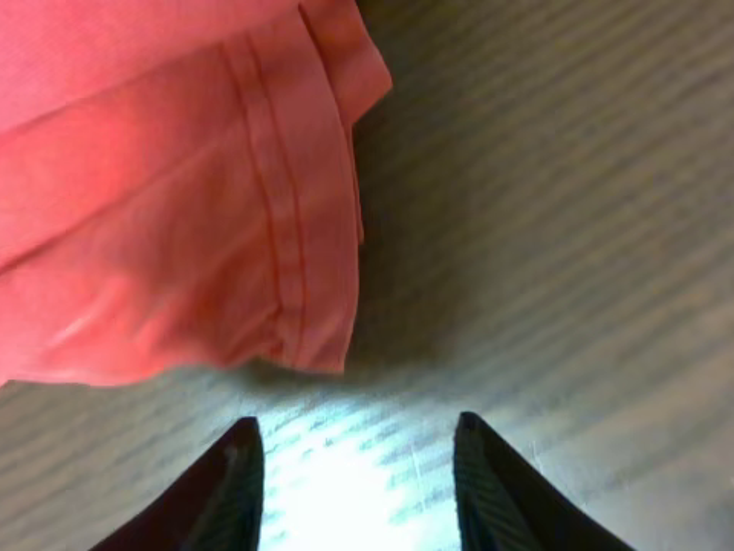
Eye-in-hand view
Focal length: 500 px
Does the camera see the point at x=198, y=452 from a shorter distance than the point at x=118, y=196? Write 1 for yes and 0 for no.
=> 0
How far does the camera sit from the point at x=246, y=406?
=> 4.8 inches.
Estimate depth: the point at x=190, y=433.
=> 4.9 inches.
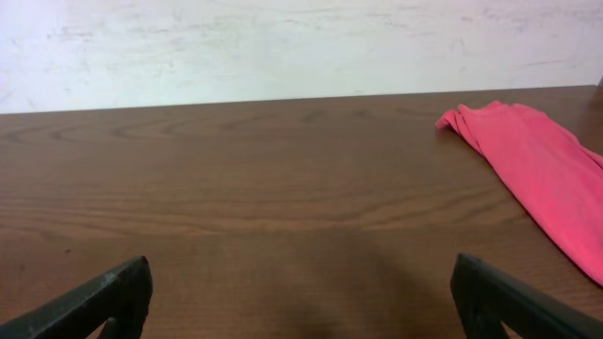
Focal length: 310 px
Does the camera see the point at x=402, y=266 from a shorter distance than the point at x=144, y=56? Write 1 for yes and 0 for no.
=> 1
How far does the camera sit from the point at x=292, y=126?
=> 19.6 inches.
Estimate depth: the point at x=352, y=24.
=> 20.5 inches.
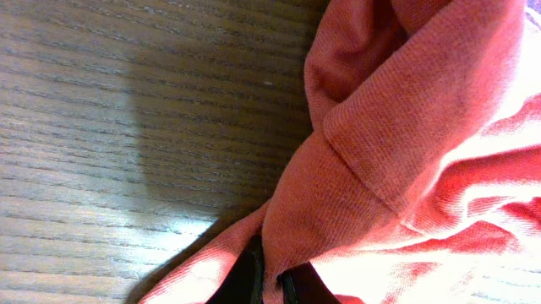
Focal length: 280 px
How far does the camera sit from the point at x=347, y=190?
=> 3.2 inches.
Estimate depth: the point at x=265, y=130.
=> 3.5 inches.
